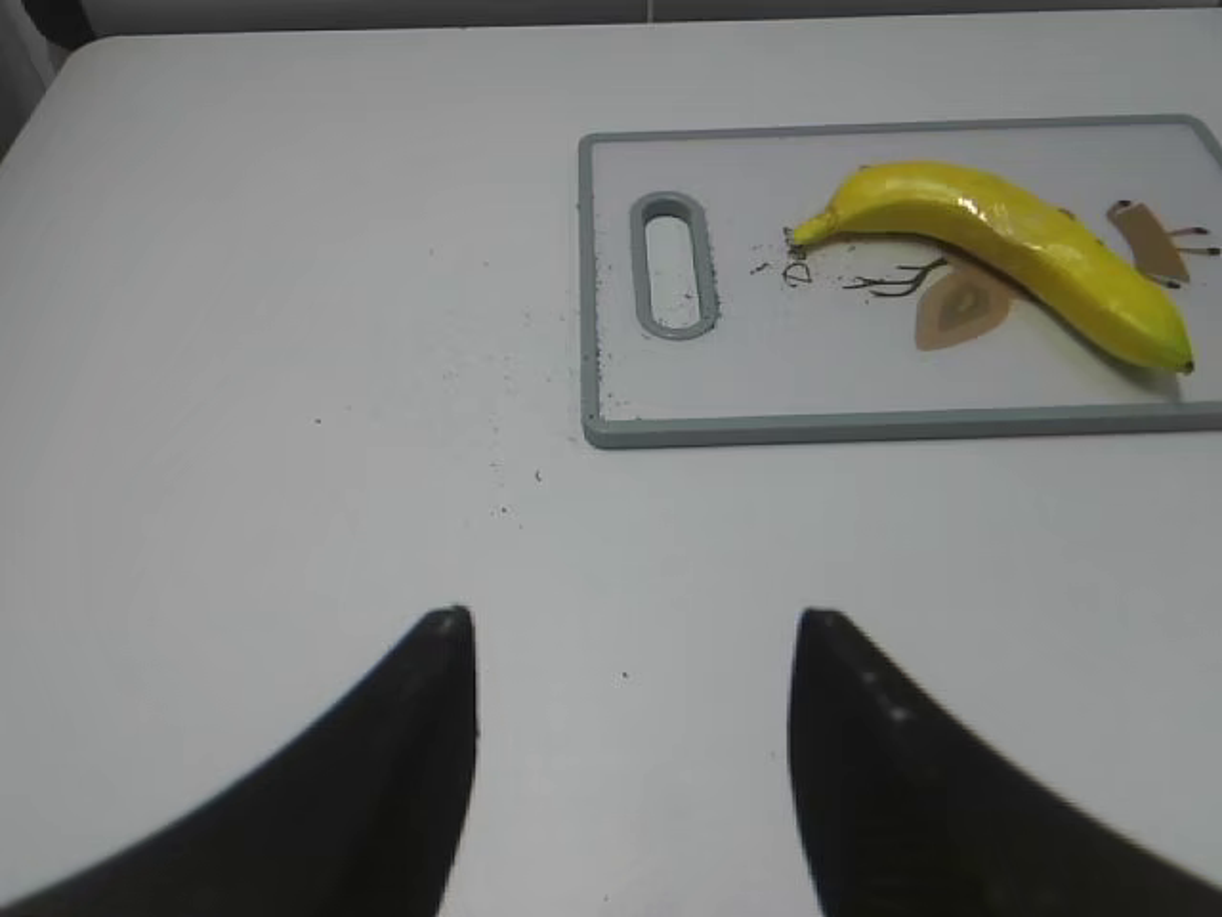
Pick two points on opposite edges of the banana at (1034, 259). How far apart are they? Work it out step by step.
Real size ≈ 15.8 cm
Endpoints: (839, 191), (1174, 308)
Size in pixels = sqrt((1174 - 839)^2 + (308 - 191)^2) = 355 px
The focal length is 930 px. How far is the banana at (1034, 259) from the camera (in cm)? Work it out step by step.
Distance from the camera = focal length * real size / size in pixels = 930 * 15.8 / 355 = 41.4 cm
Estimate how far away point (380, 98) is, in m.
0.598
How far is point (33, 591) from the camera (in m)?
0.382
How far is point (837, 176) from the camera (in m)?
0.519
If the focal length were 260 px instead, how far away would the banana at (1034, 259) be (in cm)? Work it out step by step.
Distance from the camera = focal length * real size / size in pixels = 260 * 15.8 / 355 = 11.6 cm
